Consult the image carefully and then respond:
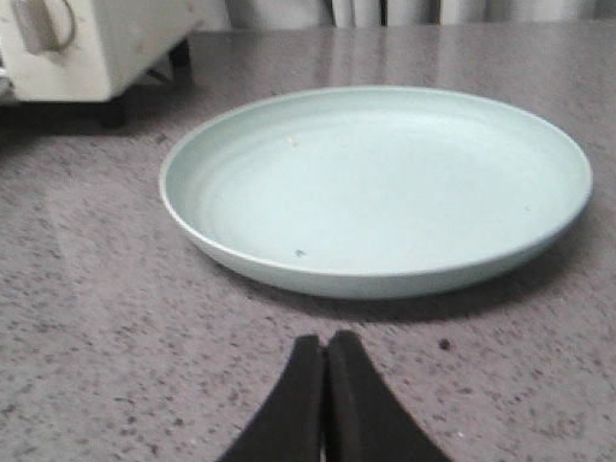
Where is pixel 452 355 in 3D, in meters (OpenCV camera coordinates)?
(0.051, 0.043, 0.205)

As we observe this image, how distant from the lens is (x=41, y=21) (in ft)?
1.11

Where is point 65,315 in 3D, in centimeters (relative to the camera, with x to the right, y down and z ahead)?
(-9.5, 3.3, 23.9)

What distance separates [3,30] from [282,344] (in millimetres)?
272

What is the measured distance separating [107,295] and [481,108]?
22.6 cm

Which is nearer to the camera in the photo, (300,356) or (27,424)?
(300,356)

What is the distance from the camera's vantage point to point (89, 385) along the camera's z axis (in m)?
0.21

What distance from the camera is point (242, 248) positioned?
26.4 cm

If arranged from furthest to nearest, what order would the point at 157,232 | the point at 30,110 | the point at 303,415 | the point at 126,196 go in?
the point at 30,110 → the point at 126,196 → the point at 157,232 → the point at 303,415

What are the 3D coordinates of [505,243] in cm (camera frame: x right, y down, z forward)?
(8.6, 0.5, 25.3)

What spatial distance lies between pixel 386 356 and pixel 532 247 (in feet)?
0.22

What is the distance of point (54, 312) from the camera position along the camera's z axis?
241 mm

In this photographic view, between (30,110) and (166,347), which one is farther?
(30,110)

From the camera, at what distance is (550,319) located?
0.22 meters

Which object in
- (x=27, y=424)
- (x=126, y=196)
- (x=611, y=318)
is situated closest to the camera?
(x=27, y=424)

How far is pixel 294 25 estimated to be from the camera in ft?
2.17

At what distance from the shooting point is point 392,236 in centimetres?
26.6

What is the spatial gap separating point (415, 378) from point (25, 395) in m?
0.13

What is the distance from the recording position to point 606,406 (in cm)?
18.3

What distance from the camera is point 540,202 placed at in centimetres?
27.6

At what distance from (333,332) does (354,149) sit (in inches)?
6.02

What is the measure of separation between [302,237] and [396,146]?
10.6cm
